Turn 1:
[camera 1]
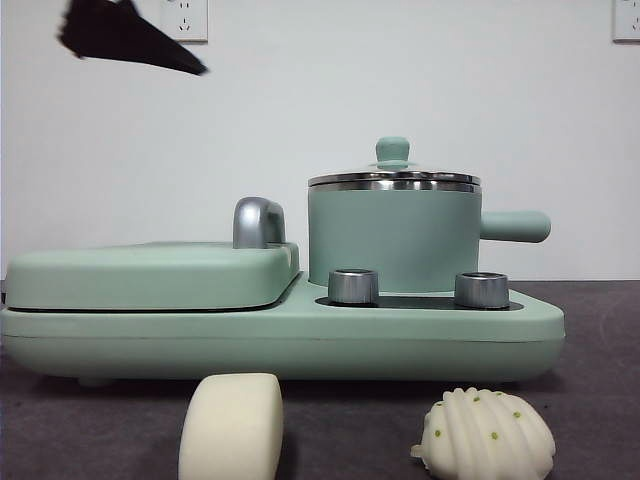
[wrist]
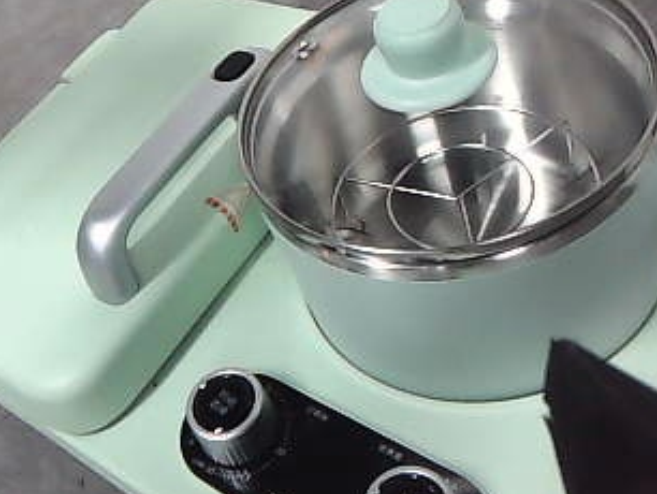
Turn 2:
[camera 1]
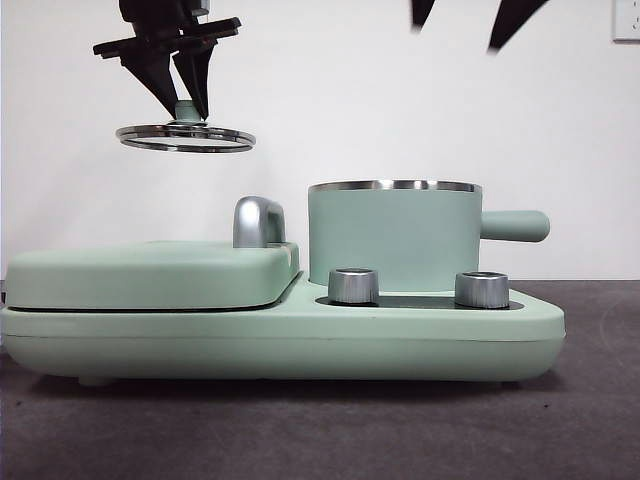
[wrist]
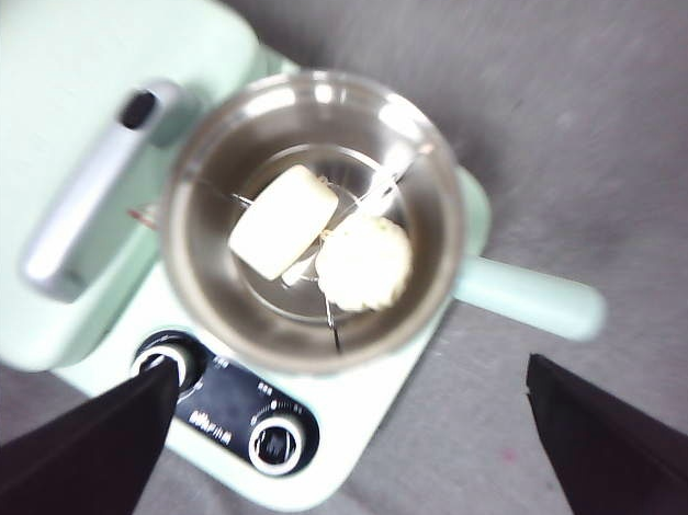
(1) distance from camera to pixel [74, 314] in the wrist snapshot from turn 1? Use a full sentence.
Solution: The z-distance from the camera to pixel [74, 314] in the wrist snapshot from turn 1 is 42.1 centimetres.
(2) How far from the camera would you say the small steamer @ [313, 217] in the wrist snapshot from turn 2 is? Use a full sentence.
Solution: The camera is separated from the small steamer @ [313, 217] in the wrist snapshot from turn 2 by 26.0 centimetres.
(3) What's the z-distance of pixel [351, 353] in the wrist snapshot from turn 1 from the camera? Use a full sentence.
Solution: The range from the camera to pixel [351, 353] in the wrist snapshot from turn 1 is 40.1 centimetres.
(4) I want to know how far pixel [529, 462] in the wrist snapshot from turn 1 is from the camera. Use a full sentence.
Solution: The distance between the lens and pixel [529, 462] in the wrist snapshot from turn 1 is 36.8 centimetres.
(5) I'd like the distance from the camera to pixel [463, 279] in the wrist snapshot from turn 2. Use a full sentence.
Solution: Measured from the camera, pixel [463, 279] in the wrist snapshot from turn 2 is 26.4 centimetres away.
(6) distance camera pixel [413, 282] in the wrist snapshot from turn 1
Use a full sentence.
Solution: Along the camera's viewing axis, pixel [413, 282] in the wrist snapshot from turn 1 is 33.4 centimetres out.
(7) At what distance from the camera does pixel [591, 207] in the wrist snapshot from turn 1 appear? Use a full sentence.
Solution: The camera sees pixel [591, 207] in the wrist snapshot from turn 1 at a depth of 32.6 centimetres.
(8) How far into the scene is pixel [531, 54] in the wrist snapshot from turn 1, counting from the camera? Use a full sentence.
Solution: By my estimate, pixel [531, 54] in the wrist snapshot from turn 1 is 39.1 centimetres from the camera.
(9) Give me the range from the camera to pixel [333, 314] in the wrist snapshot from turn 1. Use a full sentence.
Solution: Seen from the camera, pixel [333, 314] in the wrist snapshot from turn 1 lies at a depth of 38.4 centimetres.
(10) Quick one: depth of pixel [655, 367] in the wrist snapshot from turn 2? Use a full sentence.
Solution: The distance between the lens and pixel [655, 367] in the wrist snapshot from turn 2 is 37.6 centimetres.
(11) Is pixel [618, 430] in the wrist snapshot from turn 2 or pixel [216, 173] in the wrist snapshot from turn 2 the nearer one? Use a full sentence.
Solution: Depth-wise, of pixel [618, 430] in the wrist snapshot from turn 2 and pixel [216, 173] in the wrist snapshot from turn 2, the nearer is pixel [618, 430] in the wrist snapshot from turn 2.
